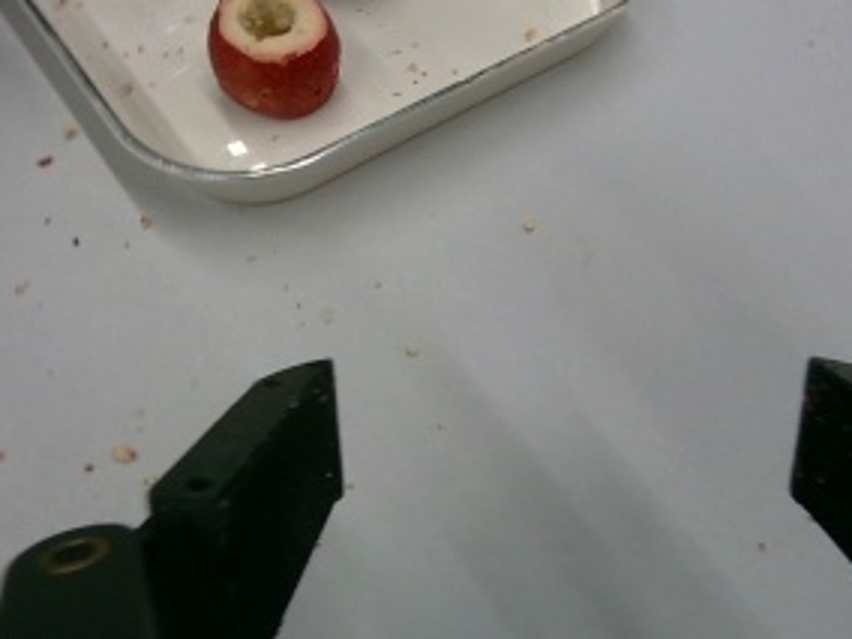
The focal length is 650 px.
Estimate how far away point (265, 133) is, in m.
0.161
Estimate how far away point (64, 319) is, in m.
0.138
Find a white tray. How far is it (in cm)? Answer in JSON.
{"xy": [442, 46], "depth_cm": 18.0}
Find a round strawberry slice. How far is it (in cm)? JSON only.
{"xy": [274, 34], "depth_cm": 15.3}
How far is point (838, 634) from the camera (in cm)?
13.4
